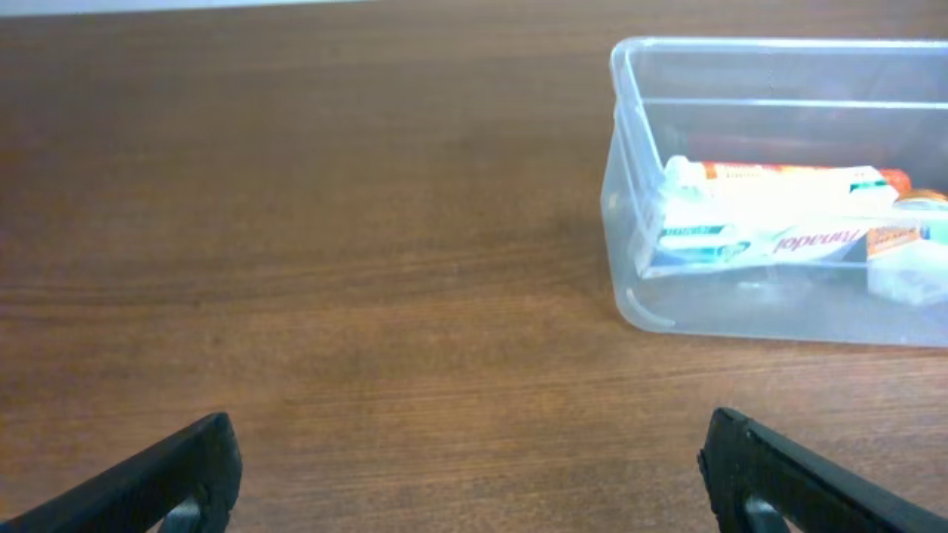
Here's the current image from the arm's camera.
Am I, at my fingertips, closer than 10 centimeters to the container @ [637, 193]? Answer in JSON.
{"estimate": false}
